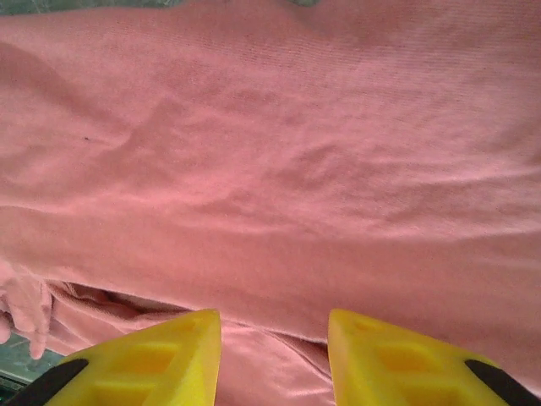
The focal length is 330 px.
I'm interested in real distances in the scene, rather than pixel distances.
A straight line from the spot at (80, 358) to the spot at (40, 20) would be 13.4 centimeters long.
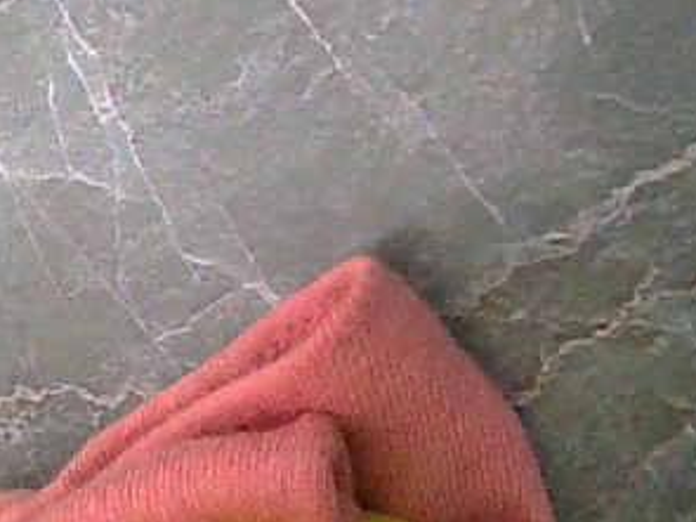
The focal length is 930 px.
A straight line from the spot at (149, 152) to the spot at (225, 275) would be 1.5 centimeters long.
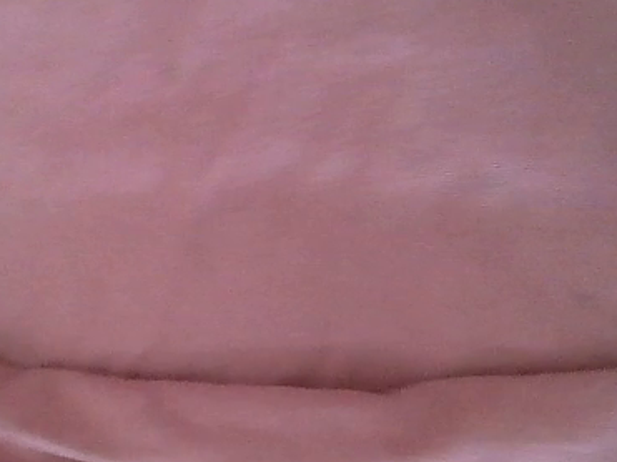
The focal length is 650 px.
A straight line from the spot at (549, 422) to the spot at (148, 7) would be 14.8 centimeters long.
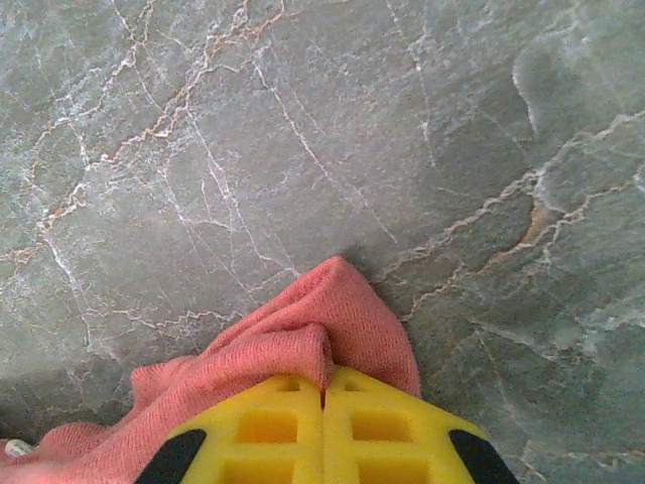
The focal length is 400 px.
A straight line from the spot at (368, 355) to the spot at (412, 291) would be 1.7 centimeters long.
